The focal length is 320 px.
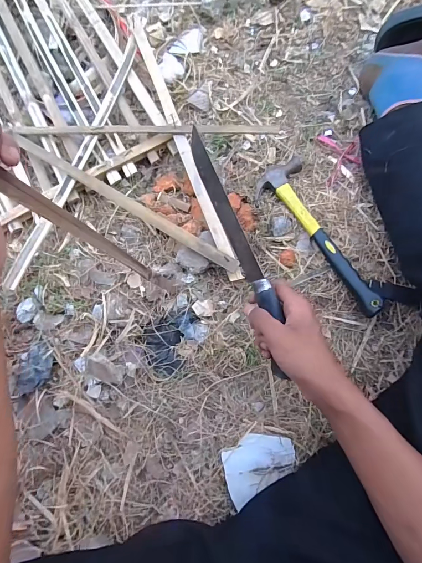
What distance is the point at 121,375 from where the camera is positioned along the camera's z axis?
1.584 feet

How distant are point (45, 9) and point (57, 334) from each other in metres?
0.615

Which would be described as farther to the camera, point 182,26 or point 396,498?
point 182,26

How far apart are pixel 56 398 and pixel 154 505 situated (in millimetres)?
212

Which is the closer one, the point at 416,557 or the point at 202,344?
the point at 416,557

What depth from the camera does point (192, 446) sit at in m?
0.460

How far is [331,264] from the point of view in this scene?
1.524 ft

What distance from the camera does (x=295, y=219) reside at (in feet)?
1.618

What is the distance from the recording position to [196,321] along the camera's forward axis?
0.481 meters

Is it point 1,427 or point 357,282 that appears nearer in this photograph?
point 1,427

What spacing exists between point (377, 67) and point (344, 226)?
261mm

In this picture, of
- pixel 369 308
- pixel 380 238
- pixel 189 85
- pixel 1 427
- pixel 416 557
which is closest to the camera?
pixel 1 427

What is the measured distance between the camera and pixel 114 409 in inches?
19.51

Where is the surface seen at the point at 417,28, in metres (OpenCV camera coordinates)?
(0.313, -0.383, 0.481)

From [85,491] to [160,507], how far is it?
0.110 m

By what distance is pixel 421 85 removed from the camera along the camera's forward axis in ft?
1.524

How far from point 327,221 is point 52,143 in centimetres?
48.4

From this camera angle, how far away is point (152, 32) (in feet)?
1.985

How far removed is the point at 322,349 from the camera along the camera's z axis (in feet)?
1.028

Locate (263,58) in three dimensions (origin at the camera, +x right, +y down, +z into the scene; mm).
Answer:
(96, -409, 582)

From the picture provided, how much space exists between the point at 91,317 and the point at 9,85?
46.5 centimetres

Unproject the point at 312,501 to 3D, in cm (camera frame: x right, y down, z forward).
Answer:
(11.3, 24.5, 35.3)

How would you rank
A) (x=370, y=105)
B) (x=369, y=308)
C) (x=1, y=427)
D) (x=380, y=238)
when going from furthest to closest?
1. (x=370, y=105)
2. (x=380, y=238)
3. (x=369, y=308)
4. (x=1, y=427)
